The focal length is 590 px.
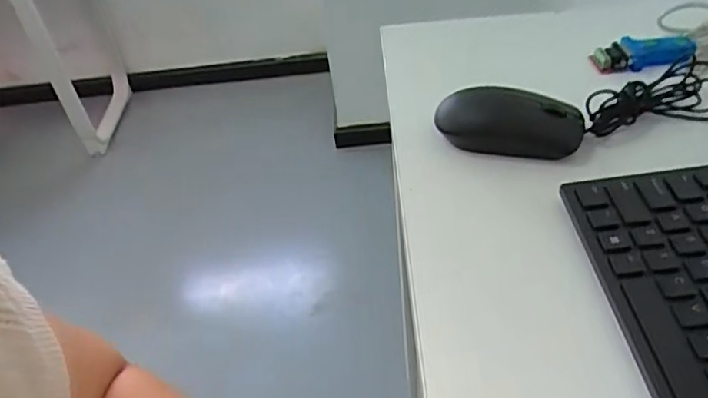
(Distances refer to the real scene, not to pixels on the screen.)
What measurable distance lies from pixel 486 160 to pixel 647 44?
0.659ft

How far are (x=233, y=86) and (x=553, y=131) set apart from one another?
5.352 feet

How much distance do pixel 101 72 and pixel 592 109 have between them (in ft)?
5.725

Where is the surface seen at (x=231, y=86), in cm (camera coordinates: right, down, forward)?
(-40.7, -37.5, 193.4)

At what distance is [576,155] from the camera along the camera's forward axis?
43.5cm

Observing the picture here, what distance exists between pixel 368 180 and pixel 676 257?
1.336 m

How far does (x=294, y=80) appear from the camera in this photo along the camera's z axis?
6.145ft

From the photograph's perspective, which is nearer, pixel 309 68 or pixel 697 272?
pixel 697 272

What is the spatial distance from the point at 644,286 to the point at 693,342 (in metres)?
0.039

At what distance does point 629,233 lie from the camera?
14.16 inches

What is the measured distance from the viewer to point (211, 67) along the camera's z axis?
1.851 metres

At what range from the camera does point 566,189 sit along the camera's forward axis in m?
0.397

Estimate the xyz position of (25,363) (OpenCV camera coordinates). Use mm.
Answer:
(-134, 67, 237)

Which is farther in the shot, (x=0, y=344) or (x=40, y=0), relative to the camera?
(x=40, y=0)

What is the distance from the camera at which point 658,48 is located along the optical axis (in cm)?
51.7

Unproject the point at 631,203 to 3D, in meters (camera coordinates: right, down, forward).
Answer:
(0.176, 0.002, 0.377)

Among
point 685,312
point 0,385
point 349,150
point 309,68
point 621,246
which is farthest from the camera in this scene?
point 309,68

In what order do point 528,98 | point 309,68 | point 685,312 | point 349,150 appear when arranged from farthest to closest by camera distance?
point 309,68 → point 349,150 → point 528,98 → point 685,312

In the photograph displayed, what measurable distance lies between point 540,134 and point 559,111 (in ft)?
0.074

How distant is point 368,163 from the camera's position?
5.322 feet

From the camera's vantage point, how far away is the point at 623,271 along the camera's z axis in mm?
342

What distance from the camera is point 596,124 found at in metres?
0.450
